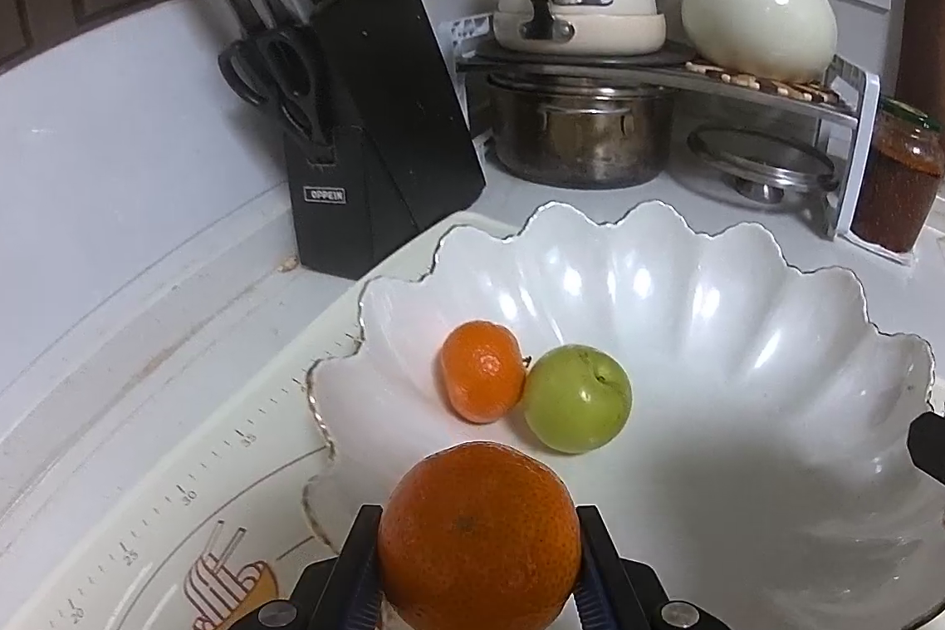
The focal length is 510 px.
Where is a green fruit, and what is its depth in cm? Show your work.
Location: (577, 391)
Endpoints: (565, 452), (589, 346)
Size in pixels = sqrt((589 - 565)^2 + (452 - 346)^2) = 109 px
Physical size: about 4.8 cm
Depth = focal length * physical size / size in pixels = 510 * 4.8 / 109 = 22.5 cm
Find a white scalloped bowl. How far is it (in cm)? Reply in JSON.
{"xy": [757, 474], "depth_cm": 21.7}
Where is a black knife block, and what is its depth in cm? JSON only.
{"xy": [402, 163], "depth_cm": 34.4}
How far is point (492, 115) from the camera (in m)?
0.49
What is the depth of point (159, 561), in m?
0.22
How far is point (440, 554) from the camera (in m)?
0.09
